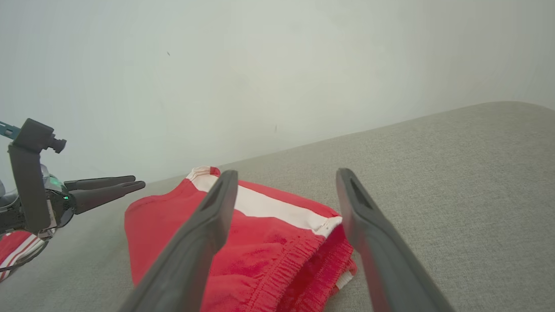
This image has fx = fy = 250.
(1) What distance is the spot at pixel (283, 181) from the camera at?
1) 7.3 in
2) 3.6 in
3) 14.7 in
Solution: 3
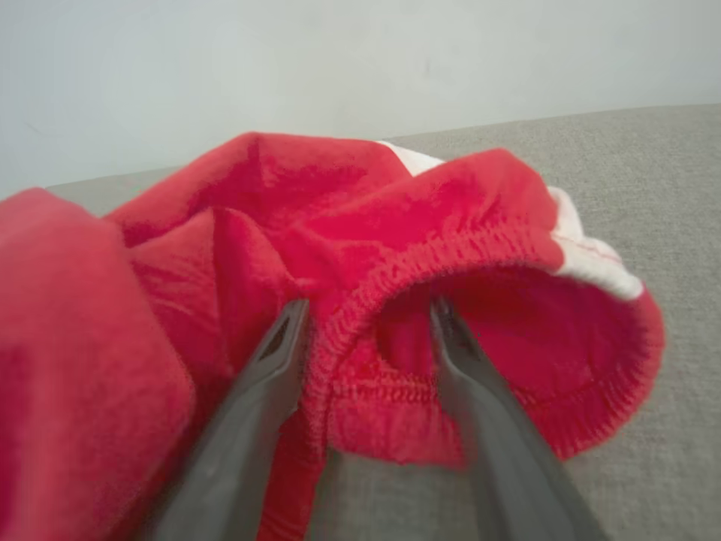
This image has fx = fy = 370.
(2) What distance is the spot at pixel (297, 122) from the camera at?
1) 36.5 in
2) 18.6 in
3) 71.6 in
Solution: 2
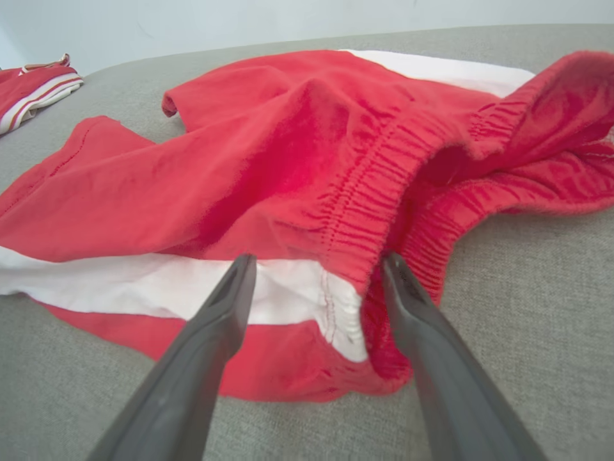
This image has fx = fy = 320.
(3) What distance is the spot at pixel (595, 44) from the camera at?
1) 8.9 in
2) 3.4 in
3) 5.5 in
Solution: 1
